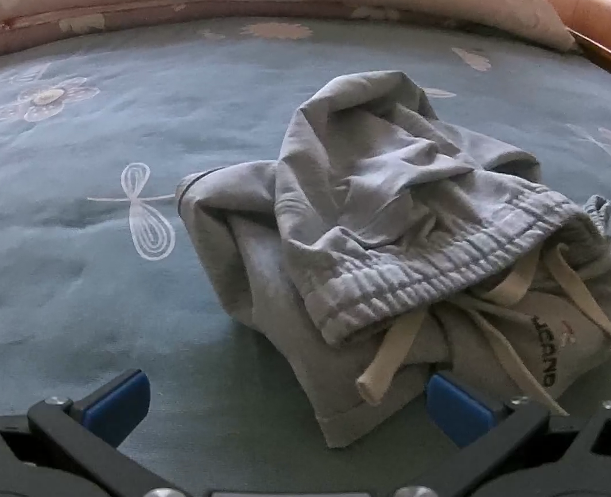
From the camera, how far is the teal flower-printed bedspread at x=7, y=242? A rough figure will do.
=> About 30 cm
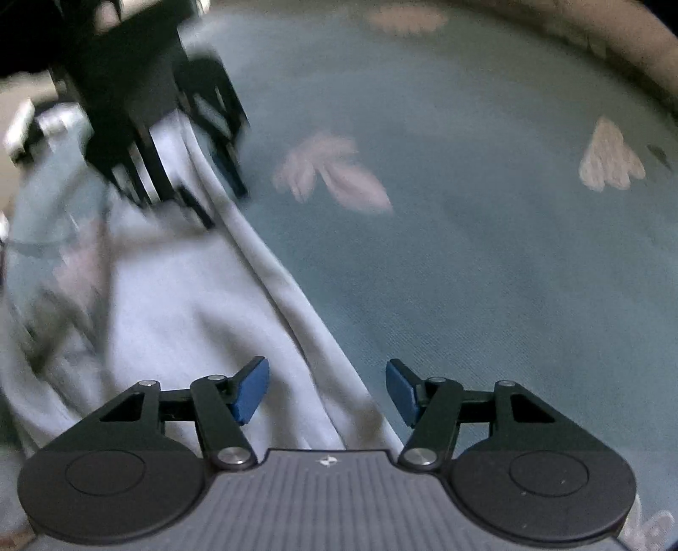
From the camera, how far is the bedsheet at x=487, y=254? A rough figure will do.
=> About 20 cm
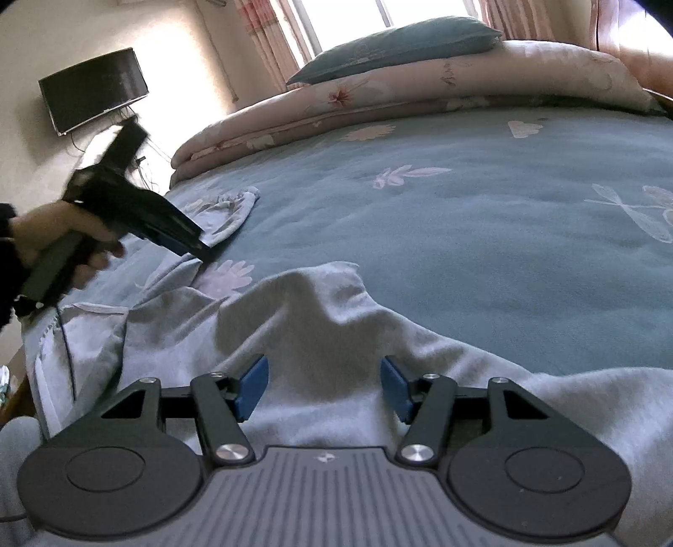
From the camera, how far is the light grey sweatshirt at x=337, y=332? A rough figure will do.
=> About 19 cm
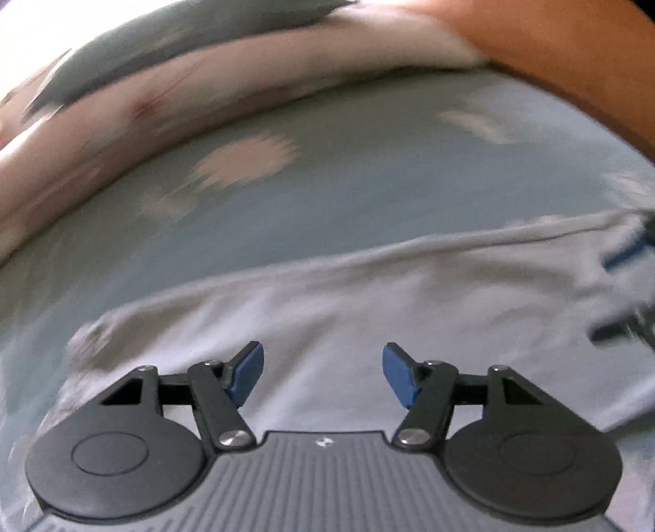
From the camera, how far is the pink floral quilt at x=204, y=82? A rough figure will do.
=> About 39 cm
